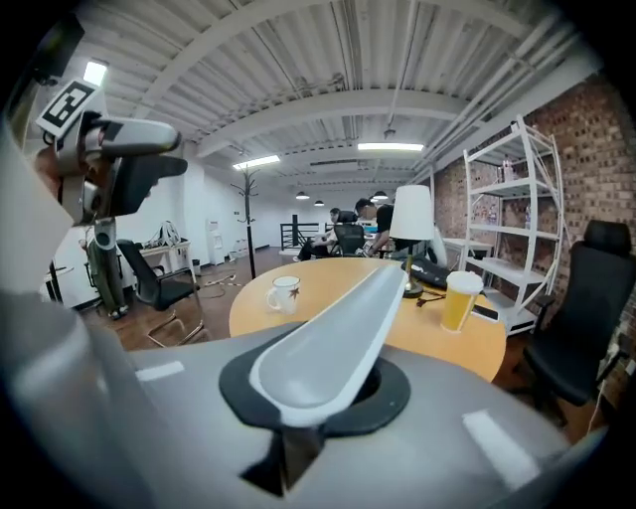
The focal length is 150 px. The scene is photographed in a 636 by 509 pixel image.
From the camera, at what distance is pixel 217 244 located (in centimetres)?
318.9

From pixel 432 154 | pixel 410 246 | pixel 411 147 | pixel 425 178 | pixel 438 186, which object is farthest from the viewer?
pixel 425 178

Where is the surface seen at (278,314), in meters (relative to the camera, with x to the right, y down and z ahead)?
(-0.116, 0.180, 0.390)

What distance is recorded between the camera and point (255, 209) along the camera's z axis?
4.773 metres

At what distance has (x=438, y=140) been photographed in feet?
5.872

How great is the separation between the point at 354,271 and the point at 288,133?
3236 millimetres

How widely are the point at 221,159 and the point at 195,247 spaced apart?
7.363ft

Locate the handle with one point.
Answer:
(342,333)

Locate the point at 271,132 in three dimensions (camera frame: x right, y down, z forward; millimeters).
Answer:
(-973, -2383, 2462)

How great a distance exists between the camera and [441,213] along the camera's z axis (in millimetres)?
2744

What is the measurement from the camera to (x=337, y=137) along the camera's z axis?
279.5 centimetres

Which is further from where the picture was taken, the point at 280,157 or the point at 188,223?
the point at 280,157

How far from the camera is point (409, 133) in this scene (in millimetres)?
2244

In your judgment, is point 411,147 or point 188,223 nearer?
point 411,147

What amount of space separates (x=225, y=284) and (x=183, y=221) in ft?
5.567

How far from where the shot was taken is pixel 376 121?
211.0 centimetres

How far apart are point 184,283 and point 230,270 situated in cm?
180.3

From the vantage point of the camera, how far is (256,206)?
4.818 metres
